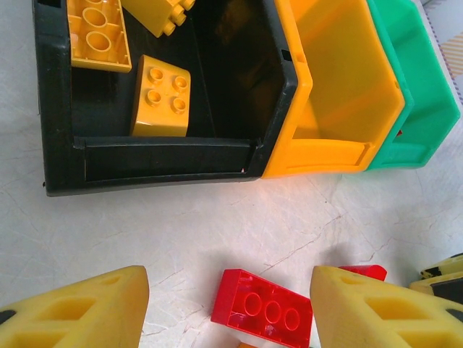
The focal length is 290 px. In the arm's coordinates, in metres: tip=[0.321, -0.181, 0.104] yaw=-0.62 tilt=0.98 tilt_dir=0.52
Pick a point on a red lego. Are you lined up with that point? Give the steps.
Red lego: pixel (255, 306)
Where the gripper would land, going straight down: (147, 288)
Gap right in the image ≈ 0.060 m
Gap up in the image ≈ -0.010 m
Image right, in the arm's axes = (cos(yaw), sin(yaw)) = (cos(-0.62), sin(-0.62)) = (0.814, -0.581)
Image up, in the arm's axes = (-sin(yaw), cos(yaw)) = (0.581, 0.814)
Move = gap right * image right + gap up * image up = 0.060 * (0.814, -0.581) + (-0.010) * (0.581, 0.814) = (0.043, -0.043) m
Target = tip + move = (0.321, -0.181) + (0.043, -0.043) = (0.364, -0.224) m
Length of the move = sqrt(0.043^2 + (-0.043)^2) = 0.061 m
Lined up (within 0.02 m)? 0.061 >= 0.02, so no
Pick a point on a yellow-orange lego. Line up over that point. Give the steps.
Yellow-orange lego: pixel (161, 104)
Where the gripper would land, going straight down: (147, 288)
Gap right in the image ≈ -0.010 m (measured in the arm's xy plane; from this camera angle, the point appears right of the landing spot)
Gap up in the image ≈ 0.103 m
Image right, in the arm's axes = (cos(yaw), sin(yaw)) = (cos(-0.62), sin(-0.62)) = (0.814, -0.581)
Image up, in the arm's axes = (-sin(yaw), cos(yaw)) = (0.581, 0.814)
Move = gap right * image right + gap up * image up = -0.010 * (0.814, -0.581) + 0.103 * (0.581, 0.814) = (0.052, 0.090) m
Target = tip + move = (0.321, -0.181) + (0.052, 0.090) = (0.373, -0.091) m
Length of the move = sqrt(0.052^2 + 0.090^2) = 0.104 m
Lined up before the move (within 0.02 m)? 0.104 >= 0.02, so no
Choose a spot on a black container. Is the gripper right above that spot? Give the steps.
Black container: pixel (230, 43)
Where the gripper would land, going straight down: (147, 288)
Gap right in the image ≈ 0.025 m
Gap up in the image ≈ 0.153 m
Image right, in the arm's axes = (cos(yaw), sin(yaw)) = (cos(-0.62), sin(-0.62)) = (0.814, -0.581)
Image up, in the arm's axes = (-sin(yaw), cos(yaw)) = (0.581, 0.814)
Move = gap right * image right + gap up * image up = 0.025 * (0.814, -0.581) + 0.153 * (0.581, 0.814) = (0.109, 0.110) m
Target = tip + move = (0.321, -0.181) + (0.109, 0.110) = (0.430, -0.071) m
Length of the move = sqrt(0.109^2 + 0.110^2) = 0.155 m
Lined up (within 0.02 m)? 0.155 >= 0.02, so no
